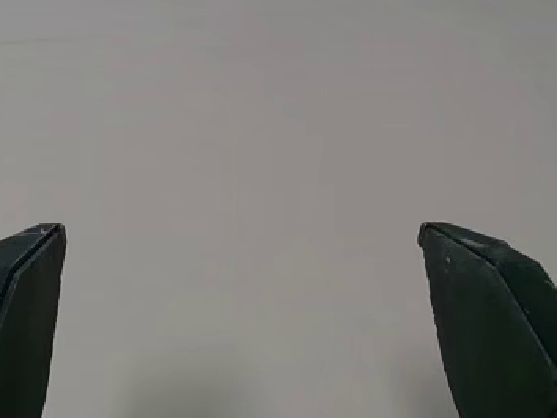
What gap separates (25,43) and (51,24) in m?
0.030

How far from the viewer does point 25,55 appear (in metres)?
0.336

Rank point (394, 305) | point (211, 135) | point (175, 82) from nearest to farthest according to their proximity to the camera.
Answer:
point (394, 305) → point (211, 135) → point (175, 82)

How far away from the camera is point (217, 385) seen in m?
0.171

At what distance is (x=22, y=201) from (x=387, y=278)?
138 millimetres

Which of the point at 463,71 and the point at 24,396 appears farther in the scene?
the point at 463,71

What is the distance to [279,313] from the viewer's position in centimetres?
19.5

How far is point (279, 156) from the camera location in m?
0.267

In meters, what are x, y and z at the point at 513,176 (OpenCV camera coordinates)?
(0.094, -0.013, 0.264)

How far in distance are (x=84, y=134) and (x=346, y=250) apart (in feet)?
0.430

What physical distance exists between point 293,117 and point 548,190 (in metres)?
0.111

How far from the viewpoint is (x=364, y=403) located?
172 millimetres

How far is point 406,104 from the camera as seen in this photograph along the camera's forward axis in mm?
309

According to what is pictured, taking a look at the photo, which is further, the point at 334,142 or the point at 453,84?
the point at 453,84

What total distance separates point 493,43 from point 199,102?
7.18 inches

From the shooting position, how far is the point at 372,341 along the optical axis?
189mm

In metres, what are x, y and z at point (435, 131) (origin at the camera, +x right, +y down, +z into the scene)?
(0.069, -0.035, 0.289)

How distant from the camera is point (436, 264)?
0.388 feet

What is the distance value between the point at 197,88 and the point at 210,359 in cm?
17.1

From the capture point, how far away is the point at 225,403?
167mm

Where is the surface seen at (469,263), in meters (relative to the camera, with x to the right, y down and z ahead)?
(0.031, 0.009, 0.107)

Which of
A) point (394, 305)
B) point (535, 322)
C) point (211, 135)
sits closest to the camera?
point (535, 322)

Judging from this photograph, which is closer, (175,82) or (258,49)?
(175,82)
